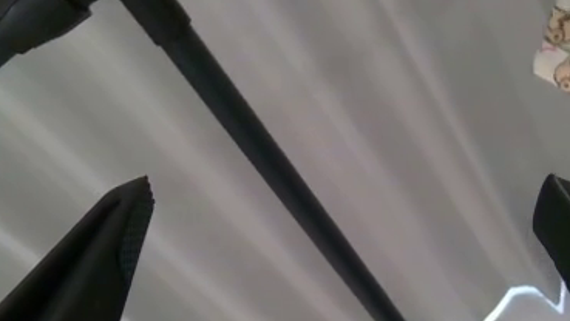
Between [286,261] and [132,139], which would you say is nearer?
[132,139]

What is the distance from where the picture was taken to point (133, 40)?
83.7cm

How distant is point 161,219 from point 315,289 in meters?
0.379

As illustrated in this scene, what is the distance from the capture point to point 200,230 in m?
1.001

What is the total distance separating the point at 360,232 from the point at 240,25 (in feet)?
1.651

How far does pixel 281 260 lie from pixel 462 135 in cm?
45.2

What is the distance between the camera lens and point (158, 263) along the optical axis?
101.2 cm

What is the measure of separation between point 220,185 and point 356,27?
38.1 cm

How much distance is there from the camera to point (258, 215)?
1.007 m

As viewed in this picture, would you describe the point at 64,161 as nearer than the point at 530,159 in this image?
Yes

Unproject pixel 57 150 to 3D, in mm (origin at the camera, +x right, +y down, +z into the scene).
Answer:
(-392, -16, 887)

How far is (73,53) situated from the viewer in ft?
2.736

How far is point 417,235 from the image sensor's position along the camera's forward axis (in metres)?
1.110

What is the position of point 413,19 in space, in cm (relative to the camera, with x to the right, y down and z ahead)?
(22.5, -24.5, 89.3)

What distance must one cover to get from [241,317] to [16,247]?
47.7cm

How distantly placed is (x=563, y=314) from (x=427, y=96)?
2.148ft

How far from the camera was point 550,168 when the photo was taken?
3.524 feet

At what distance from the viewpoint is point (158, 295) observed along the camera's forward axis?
104.5 cm

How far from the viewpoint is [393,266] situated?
3.749ft

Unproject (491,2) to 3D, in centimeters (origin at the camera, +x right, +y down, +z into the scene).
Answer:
(36.6, -27.9, 89.9)
